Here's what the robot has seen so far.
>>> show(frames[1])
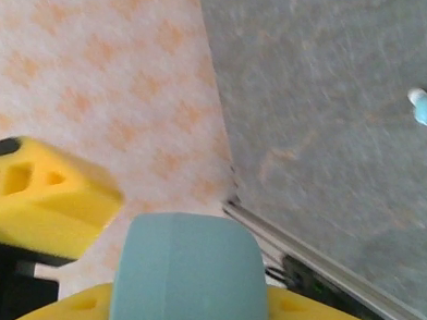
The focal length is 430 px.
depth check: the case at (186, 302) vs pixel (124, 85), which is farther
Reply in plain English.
Between pixel (124, 85) and the case at (186, 302), the one that lies farther from the camera is pixel (124, 85).
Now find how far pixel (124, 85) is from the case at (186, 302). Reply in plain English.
The estimated distance from pixel (124, 85) to the case at (186, 302) is 676 mm.
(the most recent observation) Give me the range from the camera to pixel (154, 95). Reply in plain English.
The z-distance from the camera to pixel (154, 95) is 736 mm.
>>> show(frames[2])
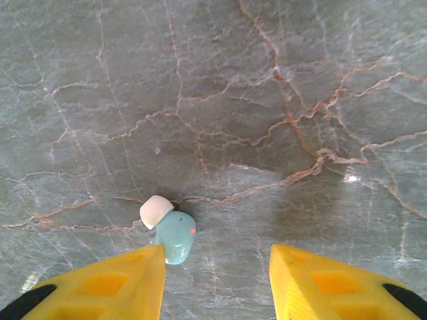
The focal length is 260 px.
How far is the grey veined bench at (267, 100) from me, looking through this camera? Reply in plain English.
From the viewpoint of this photo, the grey veined bench at (267, 100) is 73 mm away.
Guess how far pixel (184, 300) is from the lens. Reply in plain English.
From the viewpoint of this photo, pixel (184, 300) is 133 mm away.
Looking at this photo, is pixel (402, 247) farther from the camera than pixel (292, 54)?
Yep.
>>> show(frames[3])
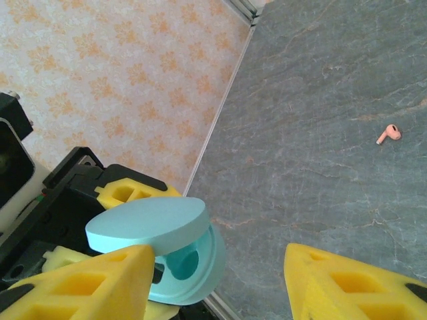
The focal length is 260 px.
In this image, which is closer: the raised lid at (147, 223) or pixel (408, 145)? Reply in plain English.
Between the raised lid at (147, 223) and pixel (408, 145), the one more in the foreground is the raised lid at (147, 223).
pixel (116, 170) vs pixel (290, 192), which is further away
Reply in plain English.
Out of pixel (116, 170) and pixel (290, 192), the one further from the camera is pixel (290, 192).
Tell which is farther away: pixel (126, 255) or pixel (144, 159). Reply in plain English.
Given pixel (126, 255) and pixel (144, 159), the farther one from the lens is pixel (144, 159).
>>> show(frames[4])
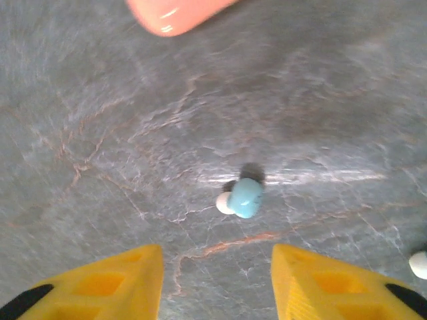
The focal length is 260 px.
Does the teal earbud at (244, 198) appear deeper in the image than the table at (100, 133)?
Nope.
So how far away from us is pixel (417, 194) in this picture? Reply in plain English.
The z-distance from the camera to pixel (417, 194) is 116 mm.
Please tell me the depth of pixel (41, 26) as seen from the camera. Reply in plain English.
The picture puts pixel (41, 26) at a depth of 133 mm.
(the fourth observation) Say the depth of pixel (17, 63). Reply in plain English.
The depth at pixel (17, 63) is 149 mm.
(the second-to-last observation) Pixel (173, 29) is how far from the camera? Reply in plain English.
The z-distance from the camera to pixel (173, 29) is 682 mm.
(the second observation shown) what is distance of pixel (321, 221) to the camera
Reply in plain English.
Pixel (321, 221) appears at a camera distance of 91 mm.
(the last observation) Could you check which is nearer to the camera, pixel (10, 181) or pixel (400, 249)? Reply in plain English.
Of pixel (400, 249) and pixel (10, 181), the one nearer the lens is pixel (400, 249).
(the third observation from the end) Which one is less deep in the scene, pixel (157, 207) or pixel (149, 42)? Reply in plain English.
For pixel (157, 207) versus pixel (149, 42), closer to the camera is pixel (149, 42).
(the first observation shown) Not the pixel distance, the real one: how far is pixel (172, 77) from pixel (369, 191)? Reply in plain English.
Taking depth into account, pixel (172, 77) and pixel (369, 191) are 430 mm apart.
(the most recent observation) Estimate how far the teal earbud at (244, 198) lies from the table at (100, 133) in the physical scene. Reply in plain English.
Straight-line distance, the table at (100, 133) to the teal earbud at (244, 198): 93 mm.
